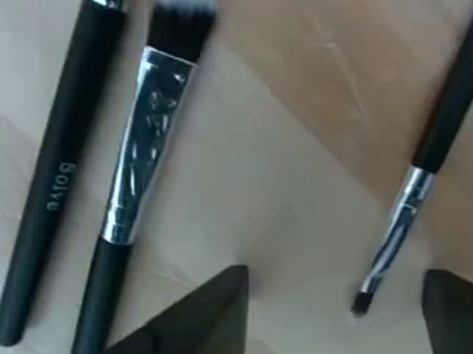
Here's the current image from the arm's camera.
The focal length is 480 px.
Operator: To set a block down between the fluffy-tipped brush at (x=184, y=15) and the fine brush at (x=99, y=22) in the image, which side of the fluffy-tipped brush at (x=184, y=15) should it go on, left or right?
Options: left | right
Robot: left
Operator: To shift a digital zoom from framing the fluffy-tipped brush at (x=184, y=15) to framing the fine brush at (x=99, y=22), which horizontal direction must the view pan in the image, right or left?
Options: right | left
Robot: left
